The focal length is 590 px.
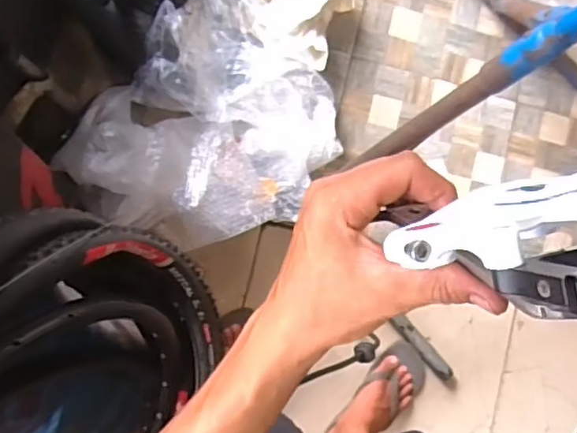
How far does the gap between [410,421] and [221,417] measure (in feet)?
3.509

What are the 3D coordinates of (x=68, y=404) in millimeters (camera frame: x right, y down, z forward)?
(-260, 222, 710)

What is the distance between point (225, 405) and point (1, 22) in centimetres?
72.2

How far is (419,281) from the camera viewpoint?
29.0 centimetres

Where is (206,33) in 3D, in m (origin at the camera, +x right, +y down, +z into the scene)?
(-0.164, -0.365, 1.174)

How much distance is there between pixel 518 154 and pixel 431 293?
116.6 centimetres

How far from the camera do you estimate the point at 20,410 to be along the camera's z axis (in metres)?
0.645

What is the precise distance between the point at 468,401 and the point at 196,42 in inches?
37.48

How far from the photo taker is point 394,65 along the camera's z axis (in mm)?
1301

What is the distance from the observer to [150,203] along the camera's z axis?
1102 mm

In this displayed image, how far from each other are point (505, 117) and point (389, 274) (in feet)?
3.782

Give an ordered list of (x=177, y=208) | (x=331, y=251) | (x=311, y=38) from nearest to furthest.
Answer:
(x=331, y=251)
(x=177, y=208)
(x=311, y=38)

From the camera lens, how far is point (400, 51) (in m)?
1.310

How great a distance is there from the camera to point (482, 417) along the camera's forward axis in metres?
1.300

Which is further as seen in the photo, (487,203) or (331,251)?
(331,251)

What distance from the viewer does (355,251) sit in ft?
1.001

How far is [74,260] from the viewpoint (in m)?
0.583

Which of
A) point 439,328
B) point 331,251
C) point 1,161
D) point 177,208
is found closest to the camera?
point 331,251

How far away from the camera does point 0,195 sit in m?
0.762

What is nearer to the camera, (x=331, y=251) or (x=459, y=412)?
(x=331, y=251)

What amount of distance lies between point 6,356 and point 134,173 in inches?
24.48

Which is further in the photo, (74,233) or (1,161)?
(1,161)

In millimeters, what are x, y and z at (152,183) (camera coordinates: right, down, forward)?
(-250, -62, 1093)
